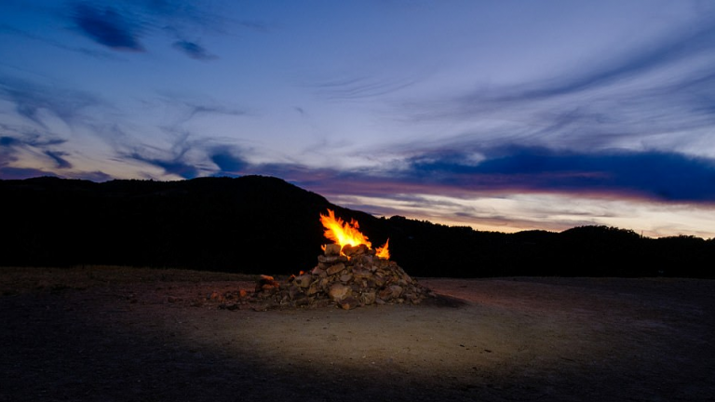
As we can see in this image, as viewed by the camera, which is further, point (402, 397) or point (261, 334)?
point (261, 334)

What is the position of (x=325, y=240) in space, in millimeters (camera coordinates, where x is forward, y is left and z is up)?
(54281, 3966, -4886)

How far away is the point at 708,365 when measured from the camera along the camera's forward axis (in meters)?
7.46

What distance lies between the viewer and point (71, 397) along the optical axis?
4.87 metres

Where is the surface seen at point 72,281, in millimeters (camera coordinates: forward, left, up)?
(14312, 9291, -2622)

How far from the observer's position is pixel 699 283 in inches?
773

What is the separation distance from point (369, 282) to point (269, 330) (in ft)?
12.7

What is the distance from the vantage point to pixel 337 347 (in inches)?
297

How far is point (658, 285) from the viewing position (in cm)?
1920

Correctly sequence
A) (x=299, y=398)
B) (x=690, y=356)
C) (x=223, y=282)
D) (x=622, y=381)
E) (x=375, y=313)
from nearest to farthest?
1. (x=299, y=398)
2. (x=622, y=381)
3. (x=690, y=356)
4. (x=375, y=313)
5. (x=223, y=282)

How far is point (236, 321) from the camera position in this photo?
31.0 ft

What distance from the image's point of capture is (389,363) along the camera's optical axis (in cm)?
676

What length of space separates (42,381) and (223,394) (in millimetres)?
2264

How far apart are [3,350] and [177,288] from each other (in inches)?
288

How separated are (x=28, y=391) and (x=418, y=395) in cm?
454

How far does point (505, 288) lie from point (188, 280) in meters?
12.1

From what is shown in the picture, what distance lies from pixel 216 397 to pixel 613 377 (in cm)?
565

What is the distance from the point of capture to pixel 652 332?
9.84 m

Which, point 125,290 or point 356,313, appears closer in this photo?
point 356,313

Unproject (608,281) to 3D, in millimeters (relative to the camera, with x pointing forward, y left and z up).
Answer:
(20641, -11781, -3781)

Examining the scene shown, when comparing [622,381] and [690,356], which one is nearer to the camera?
[622,381]

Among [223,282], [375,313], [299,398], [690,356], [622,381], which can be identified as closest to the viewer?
[299,398]

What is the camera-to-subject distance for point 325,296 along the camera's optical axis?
11.6 metres
